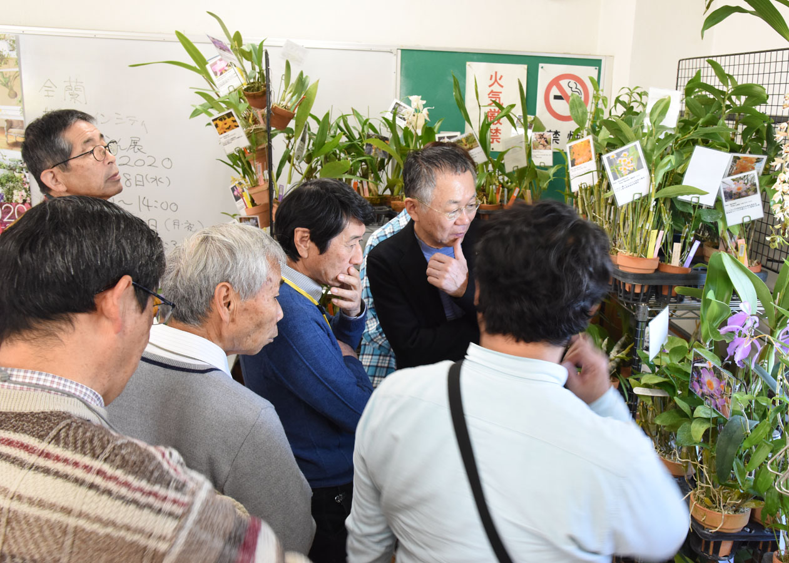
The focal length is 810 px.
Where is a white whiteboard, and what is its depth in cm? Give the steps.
Location: (163, 112)
Endpoints: (24, 115), (387, 106)
Size in pixels = √((387 - 24)² + (115 - 106)²) = 363 px
Real size ≈ 135.5 cm
Depth = focal length · real size / size in pixels = 810 · 135.5 / 363 = 302.4 cm
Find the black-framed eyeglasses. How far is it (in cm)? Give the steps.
Location: (96, 153)
Endpoints: (50, 166), (117, 147)
Size in pixels = √((117 - 50)² + (166 - 147)²) = 70 px
Real size ≈ 17.5 cm
Depth = focal length · real size / size in pixels = 810 · 17.5 / 70 = 202.5 cm
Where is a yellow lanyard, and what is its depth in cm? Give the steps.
Location: (307, 296)
Endpoints: (283, 276), (330, 324)
Size in pixels = √((330 - 283)² + (324 - 276)²) = 67 px
Real size ≈ 13.1 cm
Depth = focal length · real size / size in pixels = 810 · 13.1 / 67 = 158.4 cm
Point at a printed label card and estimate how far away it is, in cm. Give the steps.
Location: (627, 172)
Endpoints: (625, 145), (629, 202)
Size in pixels = √((629 - 625)² + (202 - 145)²) = 57 px
Real size ≈ 13.3 cm
Depth = focal length · real size / size in pixels = 810 · 13.3 / 57 = 189.0 cm
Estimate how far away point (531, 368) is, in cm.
107.6
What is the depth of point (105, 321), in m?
1.04
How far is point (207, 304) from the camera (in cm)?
132.3
